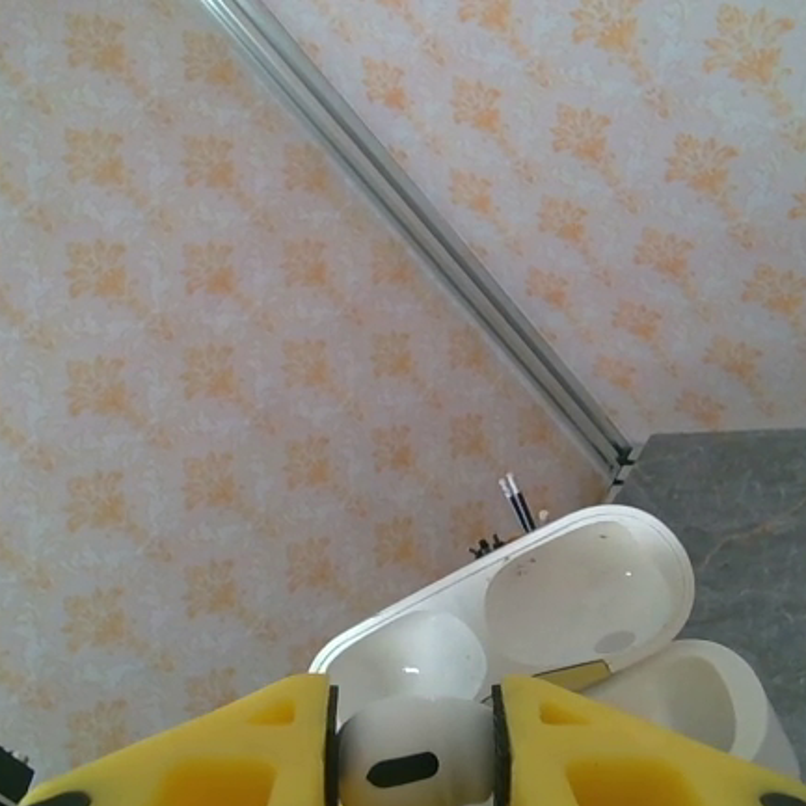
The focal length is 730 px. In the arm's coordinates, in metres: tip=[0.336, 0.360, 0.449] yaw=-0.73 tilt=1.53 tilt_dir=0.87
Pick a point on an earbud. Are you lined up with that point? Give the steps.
Earbud: at (406, 760)
Where the gripper would land if lowered vertically: (425, 714)
Gap right in the image ≈ 0.002 m
Gap up in the image ≈ -0.011 m
Image right, in the arm's axes = (cos(yaw), sin(yaw)) = (cos(-0.73), sin(-0.73)) = (0.745, -0.667)
Image up, in the arm's axes = (-sin(yaw), cos(yaw)) = (0.667, 0.745)
Move = gap right · image right + gap up · image up = 0.002 · (0.745, -0.667) + (-0.011) · (0.667, 0.745) = (-0.006, -0.010) m
Goal = tip + move = (0.336, 0.360) + (-0.006, -0.010) = (0.330, 0.350) m
Distance to move = √((-0.006)² + (-0.010)²) = 0.012 m
Lined up (within 0.02 m)? 0.012 < 0.02, so yes
